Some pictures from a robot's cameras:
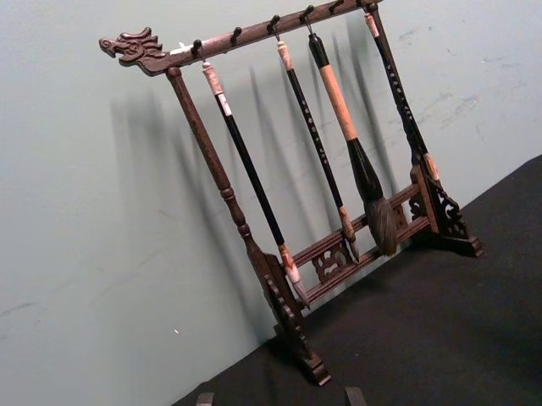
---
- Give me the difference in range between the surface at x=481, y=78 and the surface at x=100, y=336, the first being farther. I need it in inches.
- approx. 4.3 inches
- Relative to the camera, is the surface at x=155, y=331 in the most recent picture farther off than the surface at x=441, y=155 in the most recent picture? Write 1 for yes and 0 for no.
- 0
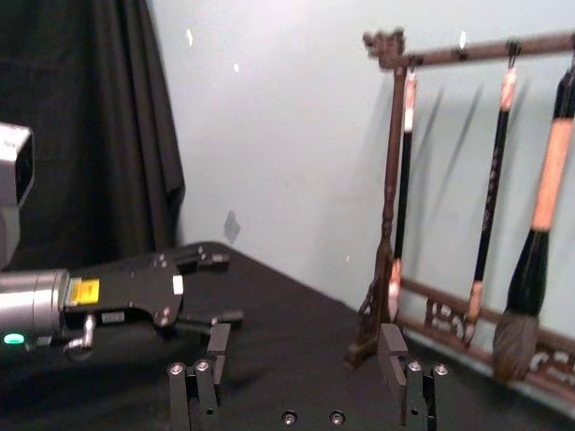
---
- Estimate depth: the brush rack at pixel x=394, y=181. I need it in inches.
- approx. 15.2 inches
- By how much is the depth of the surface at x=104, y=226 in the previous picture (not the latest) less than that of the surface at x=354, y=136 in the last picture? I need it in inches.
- 6.4 inches
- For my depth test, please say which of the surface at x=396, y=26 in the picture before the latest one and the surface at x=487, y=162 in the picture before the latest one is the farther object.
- the surface at x=487, y=162 in the picture before the latest one
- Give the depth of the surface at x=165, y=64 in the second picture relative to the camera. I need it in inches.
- approx. 35.6 inches
